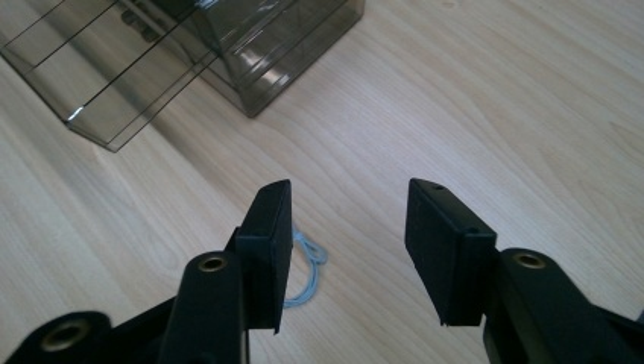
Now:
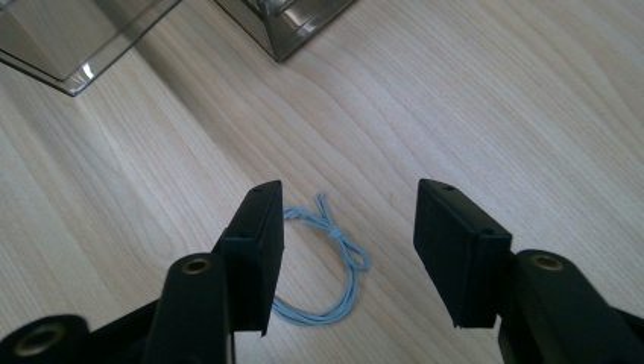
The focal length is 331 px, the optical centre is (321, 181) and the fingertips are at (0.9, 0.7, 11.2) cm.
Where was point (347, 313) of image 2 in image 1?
[311, 296]
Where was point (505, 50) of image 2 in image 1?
[412, 99]
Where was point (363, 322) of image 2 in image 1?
[325, 302]
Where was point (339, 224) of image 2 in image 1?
[301, 231]
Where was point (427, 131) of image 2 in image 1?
[362, 159]
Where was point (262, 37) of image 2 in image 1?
[237, 102]
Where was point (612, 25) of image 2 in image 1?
[482, 78]
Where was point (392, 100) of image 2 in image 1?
[335, 139]
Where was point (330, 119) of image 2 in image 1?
[290, 156]
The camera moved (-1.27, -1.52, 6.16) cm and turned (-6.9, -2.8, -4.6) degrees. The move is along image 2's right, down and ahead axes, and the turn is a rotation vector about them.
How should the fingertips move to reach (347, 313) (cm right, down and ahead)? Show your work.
Same point in image 1: (311, 296)
Lens distortion: small
Corrected for the turn = (311, 296) rotated by (6.9, 2.8, 4.6) degrees = (320, 252)
Parallax in y = 252 - 313 = -61 px
Pixels from centre = 252 - 181 = 71 px
Depth = (focal length * move down - pixels from centre * move ahead) / parallax = (331 * (-1.52) - 71 * 6.16) / (-61) = (-503.12 - 437.36) / (-61) = -940.48 / (-61) = 15.4 cm
Right of the camera = (x - centre x) * depth / focal length = (347 - 321) * 15.4 / 331 = 1.2 cm
Down from the camera = (y - centre y) * depth / focal length = (313 - 181) * 15.4 / 331 = 6.1 cm
From the fingertips = (right, down, depth) - fingertips = (1.2, 6.1, 15.4) - (0.9, 0.7, 11.2) = (0.3, 5.4, 4.2) cm
If I closed now, would that point be between the fingertips? no
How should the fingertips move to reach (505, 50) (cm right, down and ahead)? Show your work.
Same point in image 1: (412, 99)
Lens distortion: small
Corrected for the turn = (412, 99) rotated by (6.9, 2.8, 4.6) degrees = (442, 62)
Parallax in x = 442 - 505 = -63 px
Pixels from centre = 442 - 321 = 121 px
Depth = (focal length * move right - pixels from centre * move ahead) / parallax = (331 * (-1.27) - 121 * 6.16) / (-63) = (-420.37 - 745.36) / (-63) = -1165.73 / (-63) = 18.5 cm
Right of the camera = (x - centre x) * depth / focal length = (505 - 321) * 18.5 / 331 = 10.3 cm
Down from the camera = (y - centre y) * depth / focal length = (50 - 181) * 18.5 / 331 = -7.3 cm
From the fingertips = (right, down, depth) - fingertips = (10.3, -7.3, 18.5) - (0.9, 0.7, 11.2) = (9.4, -8.0, 7.3) cm
If I closed now, would that point be between the fingertips? no
